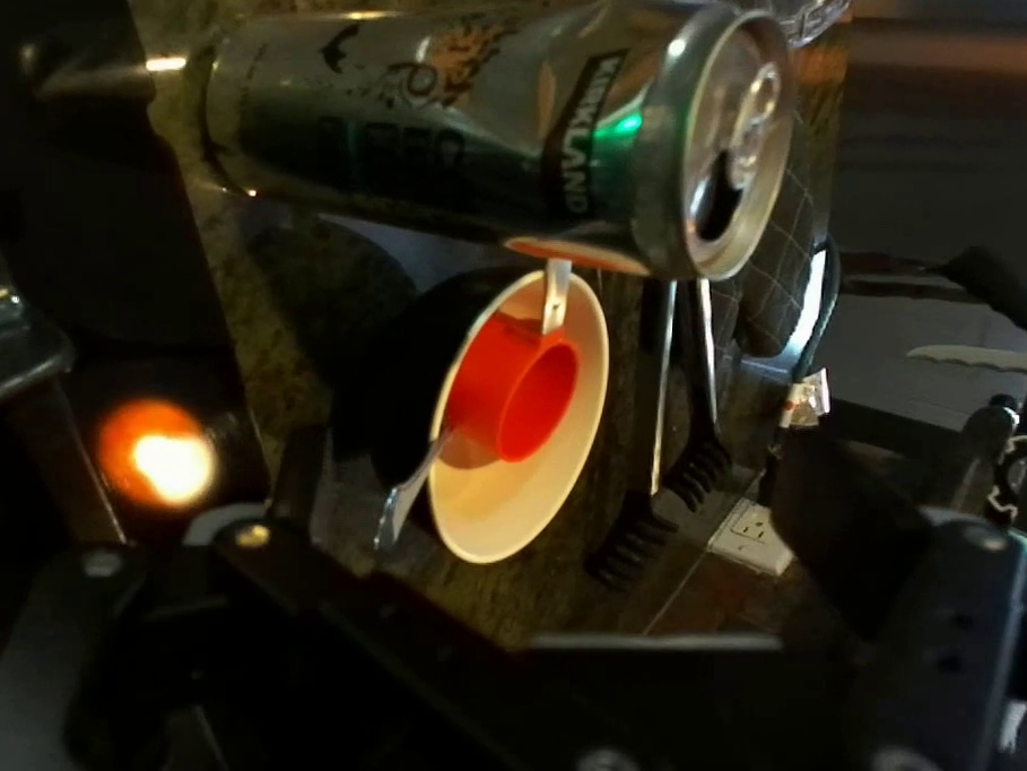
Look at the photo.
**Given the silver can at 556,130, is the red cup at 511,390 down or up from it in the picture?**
down

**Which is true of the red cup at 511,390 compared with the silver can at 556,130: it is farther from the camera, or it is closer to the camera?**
farther

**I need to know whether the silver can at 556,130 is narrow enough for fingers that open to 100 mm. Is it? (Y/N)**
Y

